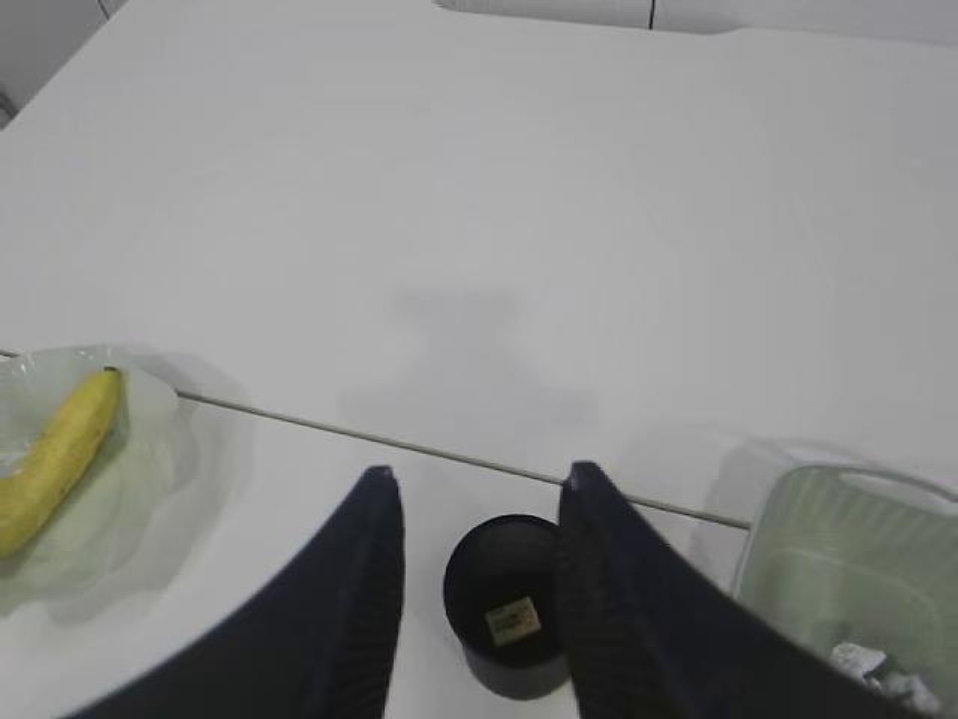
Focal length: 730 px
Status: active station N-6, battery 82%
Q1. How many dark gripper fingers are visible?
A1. There are two dark gripper fingers visible.

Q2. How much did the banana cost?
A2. I can't tell the banana's price from a photo.

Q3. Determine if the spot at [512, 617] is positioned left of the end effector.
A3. no

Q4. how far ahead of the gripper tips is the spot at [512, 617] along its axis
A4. 257 millimetres

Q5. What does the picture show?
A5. A gripper is over a white table with a black round container, a banana in a pale translucent container, and a greenish bin holding something crumpled and shiny.

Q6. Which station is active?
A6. Station N-6

